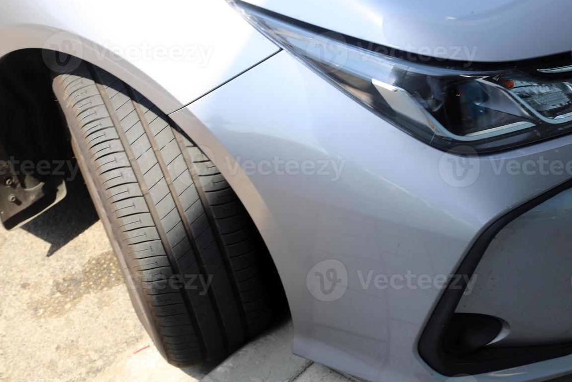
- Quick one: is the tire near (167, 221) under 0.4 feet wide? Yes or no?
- no
